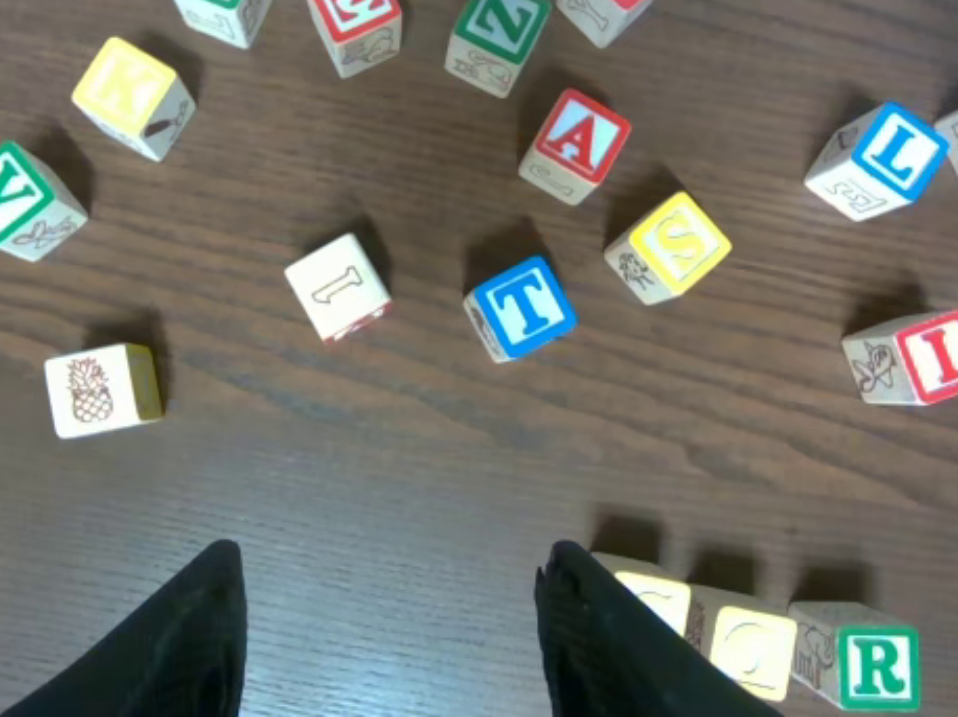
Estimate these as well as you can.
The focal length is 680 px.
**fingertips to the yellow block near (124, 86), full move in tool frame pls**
Left 3.9 in, up 1.8 in, forward 7.9 in

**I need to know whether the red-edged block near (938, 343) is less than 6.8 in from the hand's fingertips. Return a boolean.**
False

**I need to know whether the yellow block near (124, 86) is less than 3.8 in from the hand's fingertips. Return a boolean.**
False

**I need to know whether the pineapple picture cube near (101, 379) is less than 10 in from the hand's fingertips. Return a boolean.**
True

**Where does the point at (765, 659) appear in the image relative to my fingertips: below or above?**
Below

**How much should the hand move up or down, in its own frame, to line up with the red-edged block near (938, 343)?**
Down 1.6 in

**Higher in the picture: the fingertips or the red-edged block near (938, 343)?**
The red-edged block near (938, 343)

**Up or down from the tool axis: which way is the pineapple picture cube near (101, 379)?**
Down

